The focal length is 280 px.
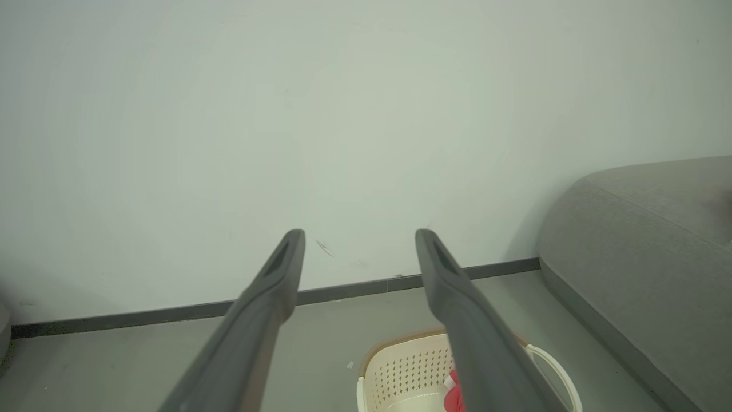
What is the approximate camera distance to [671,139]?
666 millimetres

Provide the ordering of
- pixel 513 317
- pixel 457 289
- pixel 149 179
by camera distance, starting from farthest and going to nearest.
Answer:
1. pixel 513 317
2. pixel 149 179
3. pixel 457 289

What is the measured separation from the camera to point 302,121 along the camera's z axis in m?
0.525

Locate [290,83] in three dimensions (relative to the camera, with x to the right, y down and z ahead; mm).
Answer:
(-132, -201, 492)

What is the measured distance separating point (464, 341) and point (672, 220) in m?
0.596

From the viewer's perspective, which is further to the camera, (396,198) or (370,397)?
(396,198)

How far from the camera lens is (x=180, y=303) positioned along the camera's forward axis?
687mm

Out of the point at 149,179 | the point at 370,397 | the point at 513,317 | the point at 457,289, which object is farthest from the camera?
the point at 513,317

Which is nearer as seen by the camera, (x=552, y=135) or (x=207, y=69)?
(x=207, y=69)

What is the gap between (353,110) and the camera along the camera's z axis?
1.739 feet

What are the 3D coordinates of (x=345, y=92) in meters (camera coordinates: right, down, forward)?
(-0.038, -0.192, 0.513)

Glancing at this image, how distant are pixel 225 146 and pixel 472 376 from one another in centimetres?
56.0

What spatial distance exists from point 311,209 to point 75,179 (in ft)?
1.478

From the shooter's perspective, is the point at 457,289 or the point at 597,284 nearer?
the point at 457,289

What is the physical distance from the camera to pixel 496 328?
69mm

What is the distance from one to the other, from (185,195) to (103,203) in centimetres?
16.0

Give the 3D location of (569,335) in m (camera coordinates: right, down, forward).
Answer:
(0.463, 0.315, 0.624)

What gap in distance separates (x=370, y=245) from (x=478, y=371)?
2.079ft

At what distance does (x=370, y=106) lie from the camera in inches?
20.93

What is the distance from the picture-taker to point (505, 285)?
2.509 feet

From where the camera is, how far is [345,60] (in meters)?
0.488

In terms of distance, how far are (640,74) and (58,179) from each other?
120.0 cm

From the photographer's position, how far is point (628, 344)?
1.619 feet
